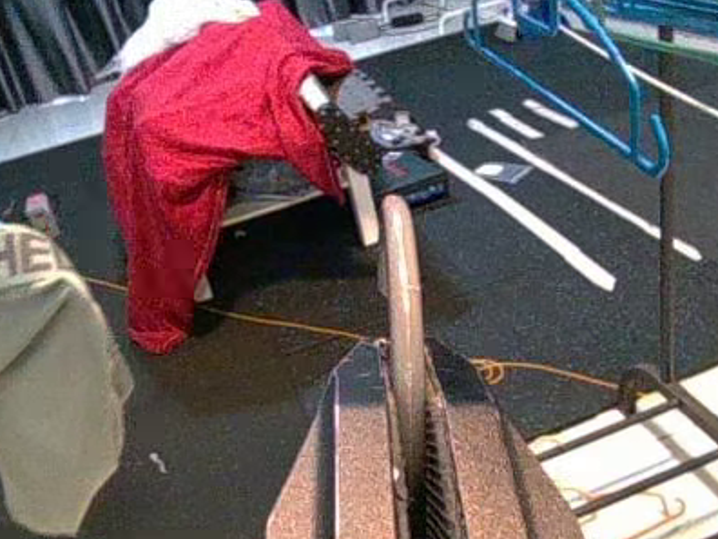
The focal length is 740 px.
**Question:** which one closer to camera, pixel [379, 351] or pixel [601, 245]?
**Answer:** pixel [379, 351]

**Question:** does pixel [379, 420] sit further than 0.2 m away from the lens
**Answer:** no

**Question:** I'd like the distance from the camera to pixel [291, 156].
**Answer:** about 1.375 m

